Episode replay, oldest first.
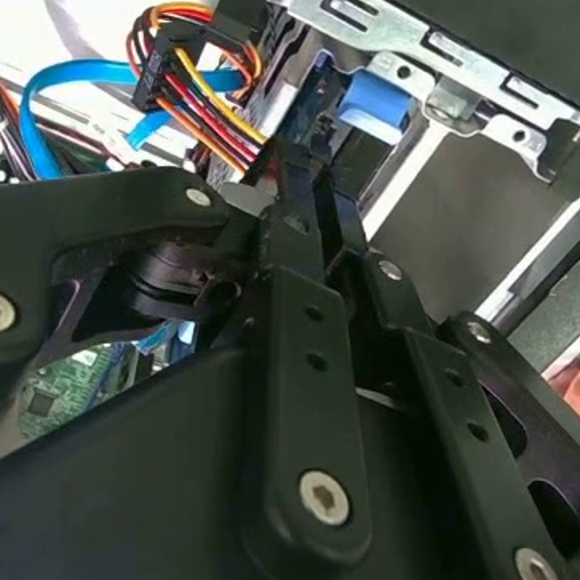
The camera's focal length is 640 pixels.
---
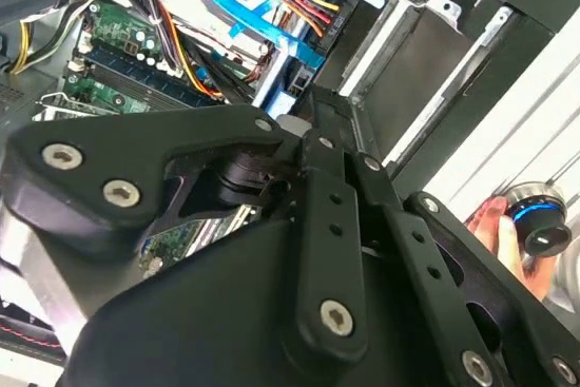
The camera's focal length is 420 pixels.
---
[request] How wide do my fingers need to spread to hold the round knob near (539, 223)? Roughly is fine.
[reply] Looks like 5cm.
